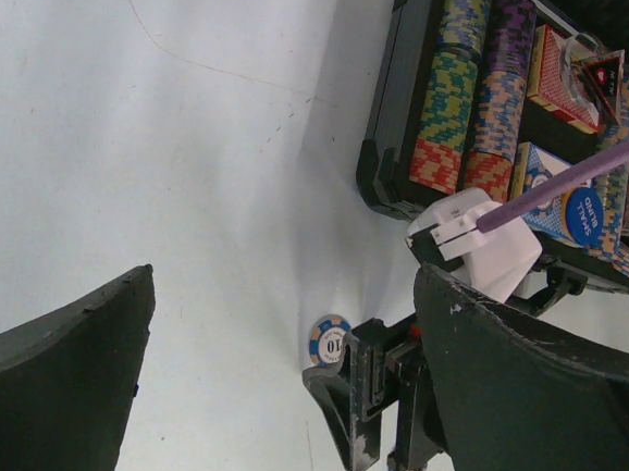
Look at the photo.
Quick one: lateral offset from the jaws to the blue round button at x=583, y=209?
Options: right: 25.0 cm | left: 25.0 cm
right: 25.0 cm
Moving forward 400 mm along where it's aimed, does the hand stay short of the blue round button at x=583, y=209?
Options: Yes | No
No
